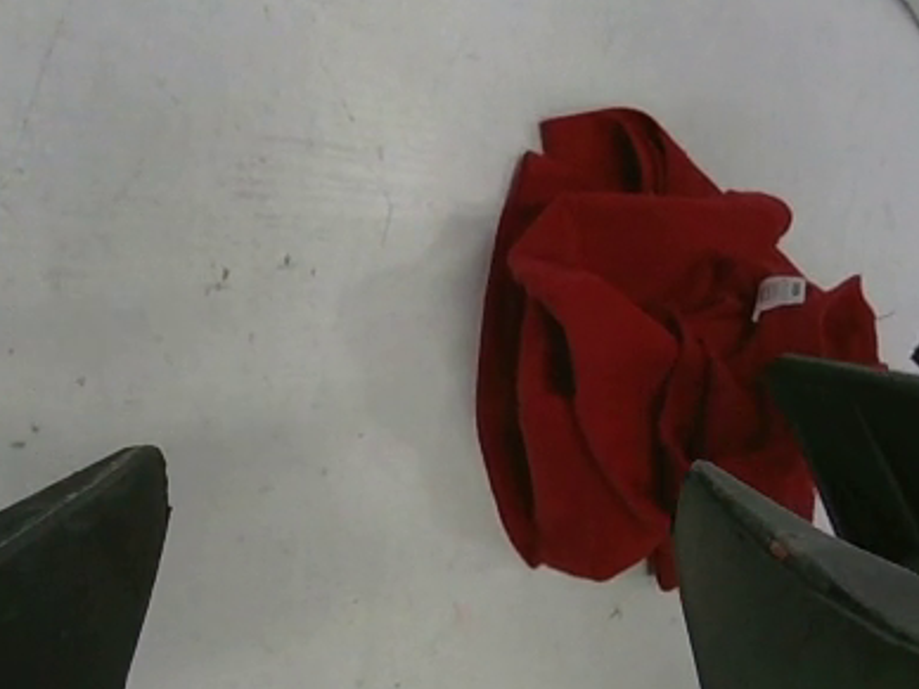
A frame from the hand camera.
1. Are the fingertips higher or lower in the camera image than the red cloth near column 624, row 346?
The fingertips are lower in the camera image.
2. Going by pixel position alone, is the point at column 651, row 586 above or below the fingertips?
The point at column 651, row 586 appears below the fingertips in the picture.
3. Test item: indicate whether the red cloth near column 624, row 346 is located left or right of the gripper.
The answer is right.
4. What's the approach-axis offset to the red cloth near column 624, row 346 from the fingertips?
The red cloth near column 624, row 346 is 5.4 inches ahead.
